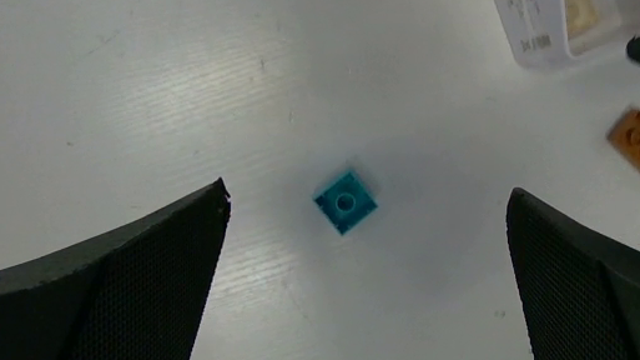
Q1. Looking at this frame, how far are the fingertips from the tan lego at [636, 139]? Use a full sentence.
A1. The distance from the fingertips to the tan lego at [636, 139] is 300 millimetres.

